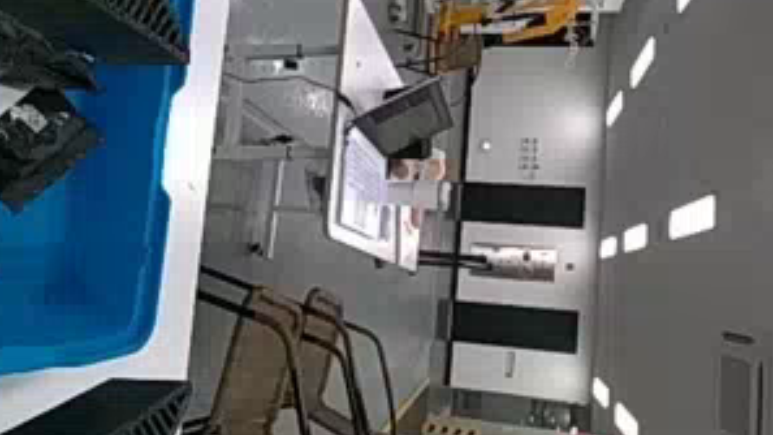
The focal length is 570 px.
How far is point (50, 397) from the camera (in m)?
0.453
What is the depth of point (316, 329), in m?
1.923
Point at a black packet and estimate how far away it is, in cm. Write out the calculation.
Position in the image: (40, 136)
Opposite edges: (6, 114), (57, 177)
Span in the image = sqrt((57 - 6)^2 + (177 - 114)^2) = 81 px
True span: about 4.7 cm
Distance = focal length * true span / span in the image = 570 * 4.7 / 81 = 33.1 cm
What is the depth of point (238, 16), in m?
2.252
